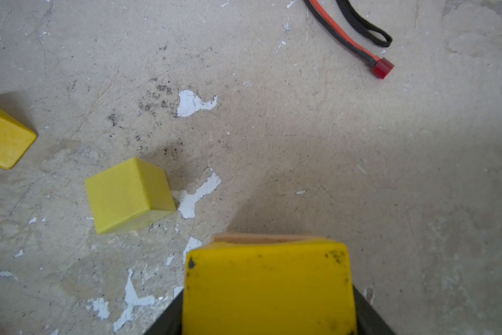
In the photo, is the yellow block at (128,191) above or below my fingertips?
above
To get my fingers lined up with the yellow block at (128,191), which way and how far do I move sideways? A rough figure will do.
left: 7 centimeters
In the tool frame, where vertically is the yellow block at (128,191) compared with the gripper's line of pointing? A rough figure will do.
up: 3 centimeters
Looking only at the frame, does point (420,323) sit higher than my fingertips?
no
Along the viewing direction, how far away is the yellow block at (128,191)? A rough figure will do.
10 centimeters
